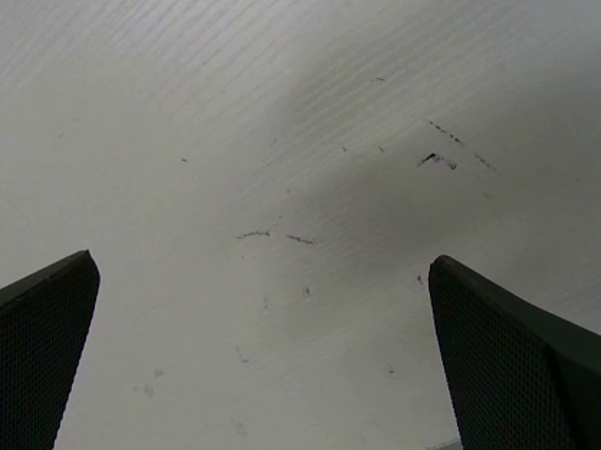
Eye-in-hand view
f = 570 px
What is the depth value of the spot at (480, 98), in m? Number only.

0.210

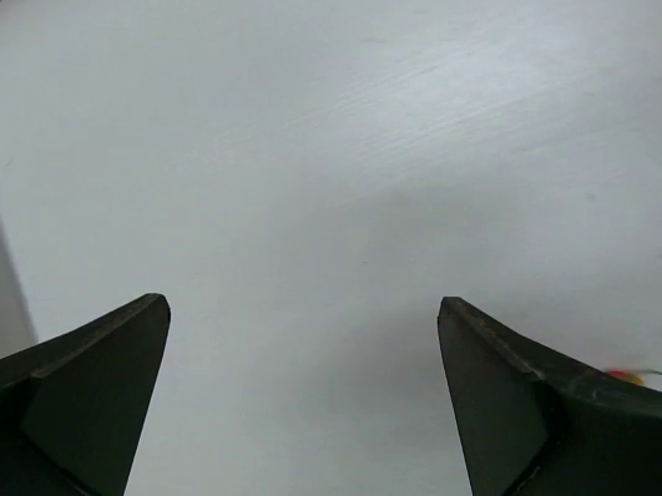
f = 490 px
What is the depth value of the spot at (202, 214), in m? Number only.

0.387

